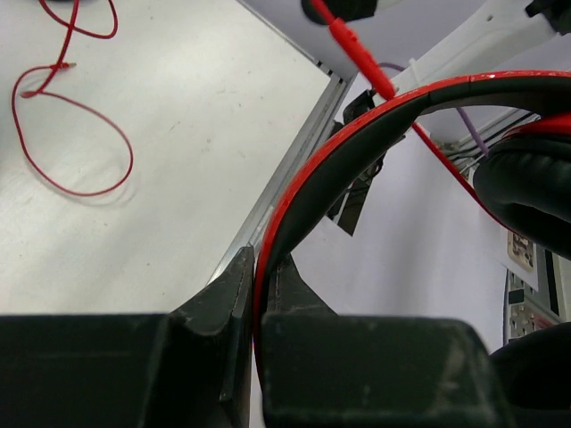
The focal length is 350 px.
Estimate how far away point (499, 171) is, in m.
0.133
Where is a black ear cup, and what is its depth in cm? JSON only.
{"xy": [522, 182], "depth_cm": 12.5}
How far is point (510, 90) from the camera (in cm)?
11.5
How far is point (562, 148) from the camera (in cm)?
11.4
